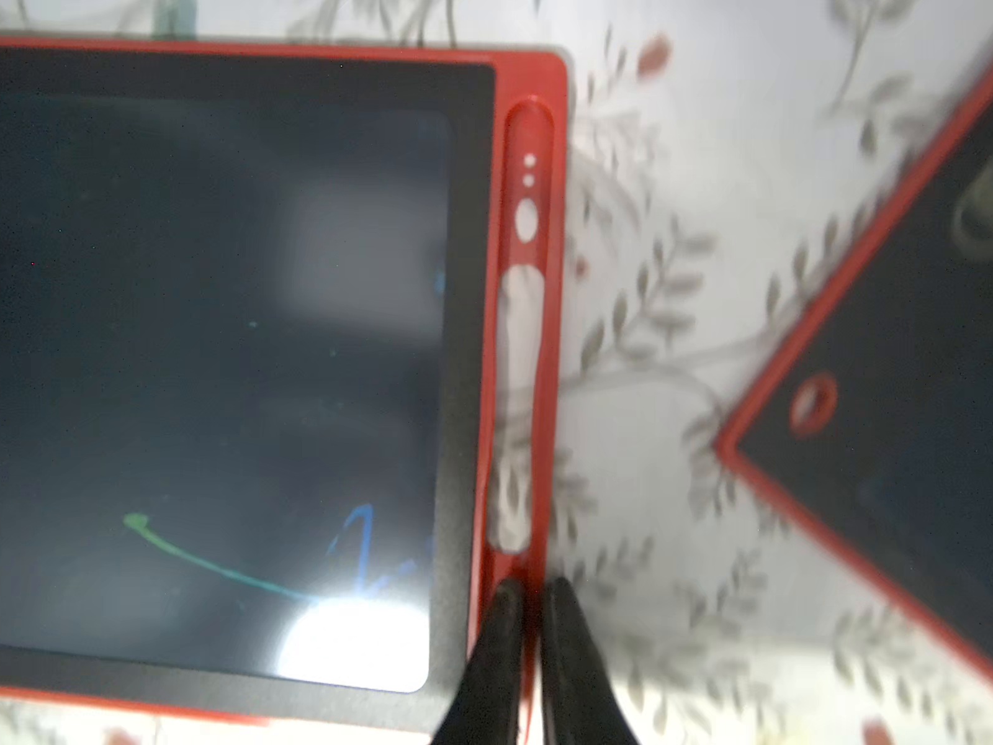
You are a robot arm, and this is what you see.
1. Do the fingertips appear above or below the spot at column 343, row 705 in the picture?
The fingertips appear above the spot at column 343, row 705 in the picture.
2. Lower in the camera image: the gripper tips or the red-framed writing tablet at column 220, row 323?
In the camera image, the gripper tips appear lower than the red-framed writing tablet at column 220, row 323.
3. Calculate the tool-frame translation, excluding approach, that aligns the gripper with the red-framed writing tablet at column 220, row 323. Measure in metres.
Go 0.070 m left and 0.055 m up.
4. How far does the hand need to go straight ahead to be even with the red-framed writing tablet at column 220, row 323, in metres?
About 0.022 m, forward only.
